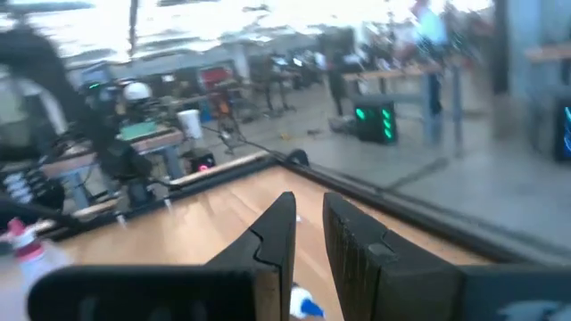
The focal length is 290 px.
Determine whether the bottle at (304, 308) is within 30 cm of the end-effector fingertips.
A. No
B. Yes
B
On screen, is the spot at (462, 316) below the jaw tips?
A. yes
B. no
A
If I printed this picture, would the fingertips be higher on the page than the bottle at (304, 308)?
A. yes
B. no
A
